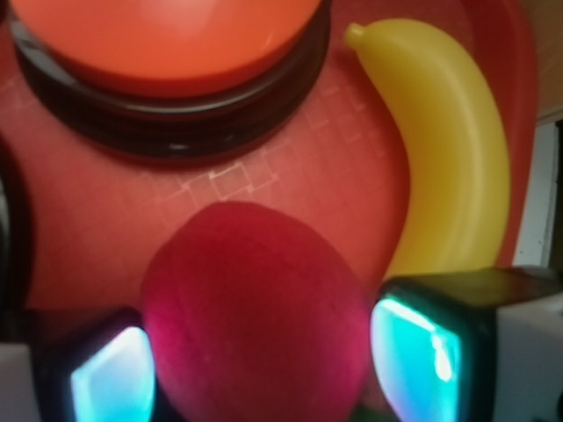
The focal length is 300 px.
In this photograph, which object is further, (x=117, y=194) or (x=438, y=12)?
(x=438, y=12)

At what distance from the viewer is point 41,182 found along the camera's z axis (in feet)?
0.240

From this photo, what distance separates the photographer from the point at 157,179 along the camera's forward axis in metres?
0.081

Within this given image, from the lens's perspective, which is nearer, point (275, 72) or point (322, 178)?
point (275, 72)

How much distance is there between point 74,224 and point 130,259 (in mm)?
17

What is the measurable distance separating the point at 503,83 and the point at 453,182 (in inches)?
1.98

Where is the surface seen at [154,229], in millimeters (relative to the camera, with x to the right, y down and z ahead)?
(-35, 5, 80)

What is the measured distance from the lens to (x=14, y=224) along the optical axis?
0.213ft

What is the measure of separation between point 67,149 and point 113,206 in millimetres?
20

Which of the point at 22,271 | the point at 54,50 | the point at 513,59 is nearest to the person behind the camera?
the point at 54,50

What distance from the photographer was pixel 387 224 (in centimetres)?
9.6

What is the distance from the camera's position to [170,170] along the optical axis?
0.082m

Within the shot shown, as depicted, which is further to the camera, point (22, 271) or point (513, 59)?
point (513, 59)

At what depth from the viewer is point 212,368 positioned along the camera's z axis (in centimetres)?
5.0

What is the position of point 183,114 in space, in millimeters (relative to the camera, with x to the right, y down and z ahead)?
(-21, -20, 62)

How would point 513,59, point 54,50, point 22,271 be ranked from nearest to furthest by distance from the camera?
point 54,50, point 22,271, point 513,59

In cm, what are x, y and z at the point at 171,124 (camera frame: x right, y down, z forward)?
(-2.5, -2.0, 6.6)

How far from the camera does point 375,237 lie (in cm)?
9.5

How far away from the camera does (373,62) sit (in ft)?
0.276

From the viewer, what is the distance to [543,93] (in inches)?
3.93

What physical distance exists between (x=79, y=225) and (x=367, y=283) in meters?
0.085

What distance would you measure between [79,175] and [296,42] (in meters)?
0.065

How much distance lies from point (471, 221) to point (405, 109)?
0.035m
